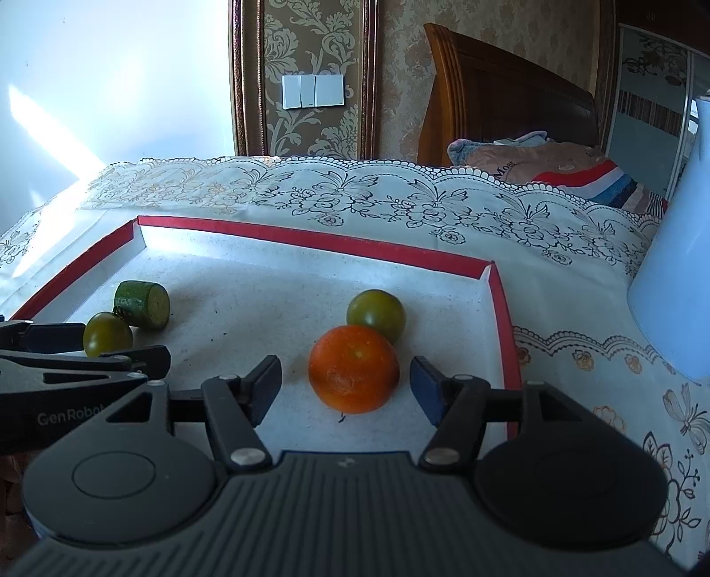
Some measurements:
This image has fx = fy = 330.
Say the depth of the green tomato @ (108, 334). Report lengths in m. About 0.157 meters
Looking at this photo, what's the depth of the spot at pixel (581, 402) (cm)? About 15.3 centimeters
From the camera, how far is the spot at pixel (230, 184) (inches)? About 16.4 inches
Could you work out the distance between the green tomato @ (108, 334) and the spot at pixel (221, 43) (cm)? About 73.1 centimeters
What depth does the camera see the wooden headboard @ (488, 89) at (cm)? About 96.9 centimeters
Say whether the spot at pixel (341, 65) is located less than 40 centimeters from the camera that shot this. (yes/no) No
